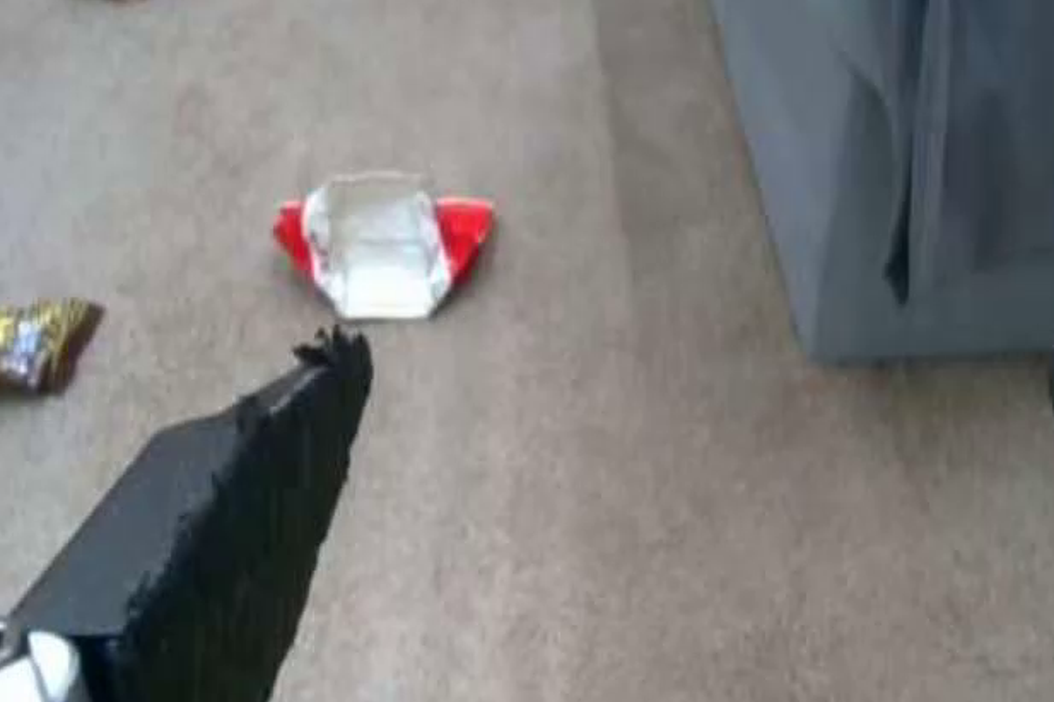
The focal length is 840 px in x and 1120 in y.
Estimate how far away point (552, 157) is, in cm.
71.9
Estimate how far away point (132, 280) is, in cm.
62.0
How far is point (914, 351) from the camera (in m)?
0.575
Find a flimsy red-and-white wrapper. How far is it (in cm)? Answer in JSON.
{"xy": [388, 248], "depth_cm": 59.0}
